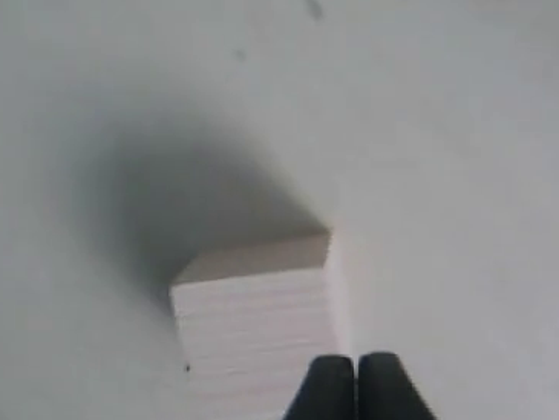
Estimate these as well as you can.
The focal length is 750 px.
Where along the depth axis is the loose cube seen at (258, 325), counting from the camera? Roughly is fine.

24 cm, roughly.

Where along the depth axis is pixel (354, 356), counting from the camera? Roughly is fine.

29 cm, roughly.

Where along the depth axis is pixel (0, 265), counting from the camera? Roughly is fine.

29 cm, roughly.

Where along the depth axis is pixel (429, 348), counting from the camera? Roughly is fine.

29 cm, roughly.

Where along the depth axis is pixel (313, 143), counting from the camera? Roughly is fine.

28 cm, roughly.

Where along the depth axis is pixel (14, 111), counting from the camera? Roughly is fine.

28 cm, roughly.

